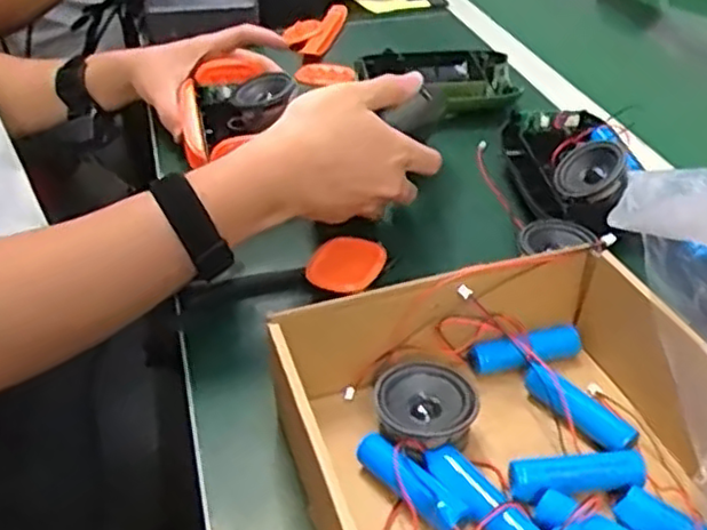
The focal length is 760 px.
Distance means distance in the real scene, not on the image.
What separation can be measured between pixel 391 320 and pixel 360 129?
12.6 cm

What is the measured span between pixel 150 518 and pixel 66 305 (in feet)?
0.978

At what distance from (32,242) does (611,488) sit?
335mm

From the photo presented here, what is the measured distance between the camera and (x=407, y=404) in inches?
16.04

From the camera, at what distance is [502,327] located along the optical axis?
44.2 centimetres

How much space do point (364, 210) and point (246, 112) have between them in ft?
0.583

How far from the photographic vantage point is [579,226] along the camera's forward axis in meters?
0.529

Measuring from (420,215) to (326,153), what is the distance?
0.625 feet

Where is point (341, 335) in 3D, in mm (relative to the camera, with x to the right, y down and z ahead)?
(-7, 39, 417)

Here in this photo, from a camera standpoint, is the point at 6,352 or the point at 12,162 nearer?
the point at 6,352

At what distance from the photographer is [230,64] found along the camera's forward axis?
0.707 meters

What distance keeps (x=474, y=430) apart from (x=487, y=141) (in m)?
0.354

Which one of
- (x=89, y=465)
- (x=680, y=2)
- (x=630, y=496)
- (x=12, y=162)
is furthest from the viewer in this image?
(x=680, y=2)

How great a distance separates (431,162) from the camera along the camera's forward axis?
54.0 centimetres

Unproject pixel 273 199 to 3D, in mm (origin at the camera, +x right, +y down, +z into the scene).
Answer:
(-48, -40, 455)

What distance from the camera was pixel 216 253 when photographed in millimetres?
457

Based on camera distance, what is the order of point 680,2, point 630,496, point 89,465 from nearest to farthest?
point 630,496
point 89,465
point 680,2

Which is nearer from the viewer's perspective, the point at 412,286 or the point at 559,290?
the point at 412,286

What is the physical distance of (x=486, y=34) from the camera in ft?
3.495

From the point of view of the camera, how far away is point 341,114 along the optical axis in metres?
0.485

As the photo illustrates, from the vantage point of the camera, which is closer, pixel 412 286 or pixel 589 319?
pixel 412 286

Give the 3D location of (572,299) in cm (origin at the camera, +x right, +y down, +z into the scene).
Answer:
(13.6, 2.2, 47.0)

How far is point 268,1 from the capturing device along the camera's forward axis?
2.950 ft
